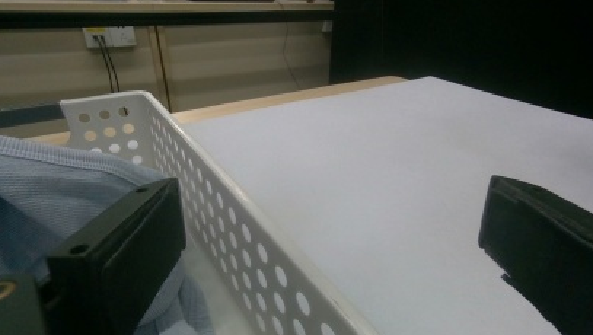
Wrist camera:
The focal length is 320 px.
* **the blue cloth at pixel 35,191 depth from viewpoint:** 12 centimeters
* **camera range to the spot at 321,306:** 11 centimeters
* **camera distance the spot at 305,179 minus the spot at 191,163:** 12 centimeters
* **the spot at 523,10 distance from viewpoint:** 83 centimeters
* **nearest to cam (the spot at 434,190|the spot at 338,242):** The spot at 338,242
* **distance from camera to the spot at 168,159:** 25 centimeters
* **estimated 3D distance, the spot at 338,242 to the blue cloth at pixel 35,191:** 19 centimeters
